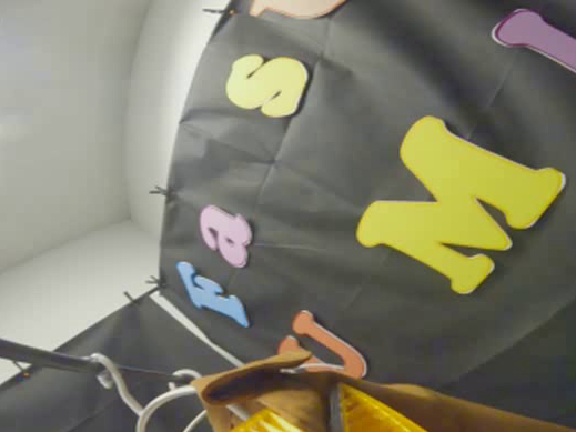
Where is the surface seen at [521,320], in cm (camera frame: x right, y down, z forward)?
(46.6, 21.1, 51.8)

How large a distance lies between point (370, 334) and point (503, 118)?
26.16 inches

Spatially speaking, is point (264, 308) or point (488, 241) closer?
point (488, 241)

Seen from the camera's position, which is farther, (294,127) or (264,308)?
(264,308)

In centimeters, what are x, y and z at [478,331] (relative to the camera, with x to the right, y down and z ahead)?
(41.0, 26.3, 59.3)

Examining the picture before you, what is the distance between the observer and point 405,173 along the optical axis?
1.855 feet

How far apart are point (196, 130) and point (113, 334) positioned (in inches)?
39.23

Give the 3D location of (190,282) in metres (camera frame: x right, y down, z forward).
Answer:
(-0.369, 0.268, 1.200)

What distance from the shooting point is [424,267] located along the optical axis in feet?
2.048

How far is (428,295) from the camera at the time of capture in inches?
25.29

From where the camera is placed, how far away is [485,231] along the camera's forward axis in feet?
1.665

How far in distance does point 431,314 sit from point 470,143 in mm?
428

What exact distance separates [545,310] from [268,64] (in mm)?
792

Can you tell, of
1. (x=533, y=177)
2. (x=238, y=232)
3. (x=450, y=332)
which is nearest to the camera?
(x=533, y=177)

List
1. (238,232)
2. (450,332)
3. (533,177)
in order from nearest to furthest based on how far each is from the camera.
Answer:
(533,177)
(450,332)
(238,232)

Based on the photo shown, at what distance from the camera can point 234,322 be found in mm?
1159

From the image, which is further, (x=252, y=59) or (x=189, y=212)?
(x=189, y=212)

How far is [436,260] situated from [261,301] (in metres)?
0.582

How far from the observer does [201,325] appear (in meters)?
1.314

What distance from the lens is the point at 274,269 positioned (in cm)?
89.6

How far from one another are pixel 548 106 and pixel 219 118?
0.704 m

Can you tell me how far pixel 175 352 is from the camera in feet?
3.777

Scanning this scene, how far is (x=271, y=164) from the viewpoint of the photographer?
0.751 m
